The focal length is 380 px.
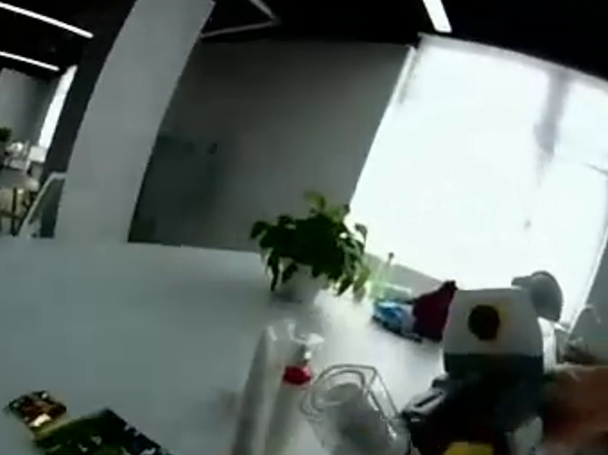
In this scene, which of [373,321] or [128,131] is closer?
[373,321]

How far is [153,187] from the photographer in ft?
12.239

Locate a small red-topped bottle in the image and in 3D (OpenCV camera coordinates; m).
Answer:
(300, 362), at (-0.006, 0.139, 0.375)

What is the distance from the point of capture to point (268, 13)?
3193 millimetres

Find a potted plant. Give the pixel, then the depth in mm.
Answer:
(314, 246), 1148 mm

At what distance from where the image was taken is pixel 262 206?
315.8cm

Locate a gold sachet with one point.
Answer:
(36, 407)

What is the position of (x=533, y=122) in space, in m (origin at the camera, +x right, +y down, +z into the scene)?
(1.566, -0.826, 2.276)

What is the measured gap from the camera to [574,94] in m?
2.133

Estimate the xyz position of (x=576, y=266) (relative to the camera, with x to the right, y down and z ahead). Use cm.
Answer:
(176.0, 17.6, 200.5)

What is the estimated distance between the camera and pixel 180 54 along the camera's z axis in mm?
2916

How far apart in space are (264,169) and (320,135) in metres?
0.548

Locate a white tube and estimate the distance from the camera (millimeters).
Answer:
[253,394], 327 millimeters

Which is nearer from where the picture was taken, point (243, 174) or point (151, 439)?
point (151, 439)

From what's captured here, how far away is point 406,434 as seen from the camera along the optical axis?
136 mm

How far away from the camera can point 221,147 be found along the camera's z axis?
135.24 inches

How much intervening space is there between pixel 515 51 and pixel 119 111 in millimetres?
3017

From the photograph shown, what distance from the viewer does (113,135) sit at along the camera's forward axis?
2685mm

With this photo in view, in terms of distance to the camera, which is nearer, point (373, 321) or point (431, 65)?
point (373, 321)

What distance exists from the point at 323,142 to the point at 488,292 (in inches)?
111.94

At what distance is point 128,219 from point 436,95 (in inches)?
105.01
